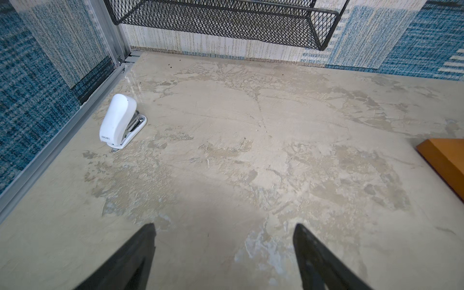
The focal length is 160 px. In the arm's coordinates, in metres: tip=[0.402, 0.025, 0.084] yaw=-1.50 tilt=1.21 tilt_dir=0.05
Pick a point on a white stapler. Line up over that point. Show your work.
White stapler: pixel (117, 120)
Going straight down, the gripper lands at: (220, 255)
Error right in the image ≈ -0.125 m
Error up in the image ≈ 0.119 m
Image right, in the arm's axes = (cos(yaw), sin(yaw)) = (cos(-1.50), sin(-1.50)) = (0.071, -0.997)
Image up, in the arm's axes = (-sin(yaw), cos(yaw)) = (0.997, 0.071)
Move = error right × image right + error up × image up = -0.125 × (0.071, -0.997) + 0.119 × (0.997, 0.071) = (0.110, 0.133) m
Target = tip + move = (0.402, 0.025) + (0.110, 0.133) = (0.512, 0.158) m
Distance to move = √(0.110² + 0.133²) = 0.173 m
Lined up to begin with (within 0.02 m)? 0.173 ≥ 0.02, so no
